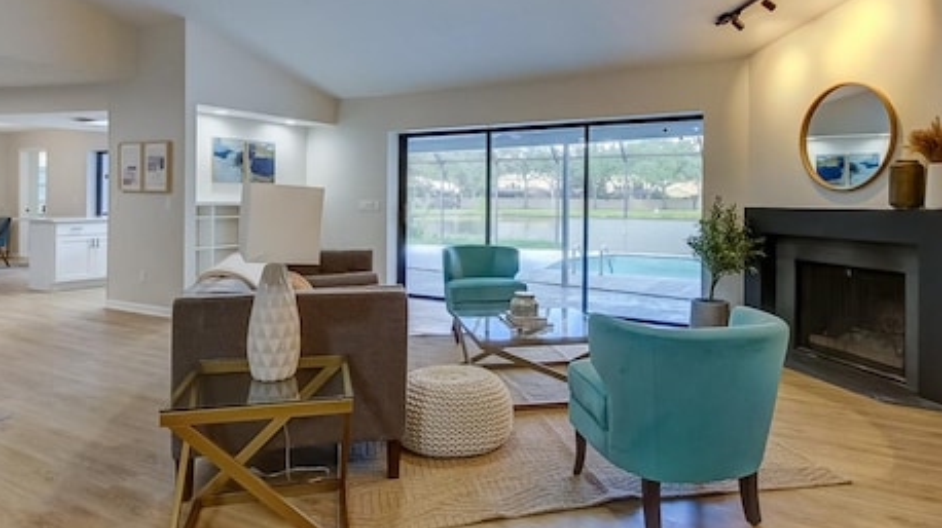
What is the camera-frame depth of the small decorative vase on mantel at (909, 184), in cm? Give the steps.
Opposite edges: (907, 159), (907, 209)
Real size across the line of sight: about 31.4 cm
Size in the image = 209 - 159 = 50 px
Focal length: about 630 px
Distance from the camera = focal length * real size / size in the image = 630 * 31.4 / 50 = 395.6 cm
